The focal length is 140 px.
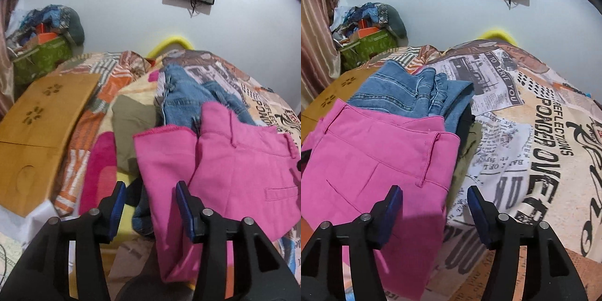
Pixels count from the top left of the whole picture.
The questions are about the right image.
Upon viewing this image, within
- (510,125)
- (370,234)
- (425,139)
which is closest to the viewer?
(370,234)

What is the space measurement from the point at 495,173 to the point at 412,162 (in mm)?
118

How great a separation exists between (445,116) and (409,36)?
1460mm

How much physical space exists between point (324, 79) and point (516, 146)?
1648mm

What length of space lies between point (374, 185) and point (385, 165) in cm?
2.1

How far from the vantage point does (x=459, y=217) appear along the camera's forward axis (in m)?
0.162

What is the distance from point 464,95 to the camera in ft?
0.800

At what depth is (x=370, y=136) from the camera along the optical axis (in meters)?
0.134

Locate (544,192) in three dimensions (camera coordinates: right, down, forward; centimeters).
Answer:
(10.2, 4.4, 12.9)

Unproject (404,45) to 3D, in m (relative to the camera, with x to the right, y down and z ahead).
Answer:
(-0.457, -1.122, 1.173)

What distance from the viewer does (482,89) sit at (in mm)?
313

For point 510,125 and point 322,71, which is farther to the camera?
point 322,71

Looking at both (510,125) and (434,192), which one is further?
(510,125)

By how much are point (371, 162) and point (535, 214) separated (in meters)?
0.174

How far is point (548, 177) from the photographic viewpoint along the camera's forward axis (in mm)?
137

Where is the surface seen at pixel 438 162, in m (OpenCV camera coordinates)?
(-0.011, 0.010, 0.121)

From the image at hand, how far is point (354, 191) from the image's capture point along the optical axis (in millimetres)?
108

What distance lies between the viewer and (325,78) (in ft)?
2.913

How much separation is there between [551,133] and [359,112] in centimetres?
32.2

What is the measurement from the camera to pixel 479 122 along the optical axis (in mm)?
281

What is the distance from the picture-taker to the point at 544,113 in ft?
0.915

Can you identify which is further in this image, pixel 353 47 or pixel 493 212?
pixel 353 47

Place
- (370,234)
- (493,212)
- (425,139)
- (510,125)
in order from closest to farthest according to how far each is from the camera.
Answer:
1. (370,234)
2. (493,212)
3. (425,139)
4. (510,125)
